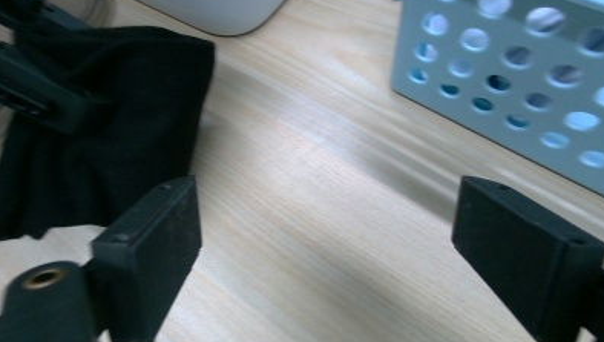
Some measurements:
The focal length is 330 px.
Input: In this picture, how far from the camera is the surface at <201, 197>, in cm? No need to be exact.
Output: 16 cm
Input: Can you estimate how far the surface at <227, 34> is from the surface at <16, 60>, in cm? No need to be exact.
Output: 11 cm
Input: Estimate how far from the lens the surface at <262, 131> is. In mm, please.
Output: 173 mm
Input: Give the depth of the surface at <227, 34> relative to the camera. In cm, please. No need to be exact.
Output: 20 cm
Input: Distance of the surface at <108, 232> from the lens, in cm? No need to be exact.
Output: 7 cm
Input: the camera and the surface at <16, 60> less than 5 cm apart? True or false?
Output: False
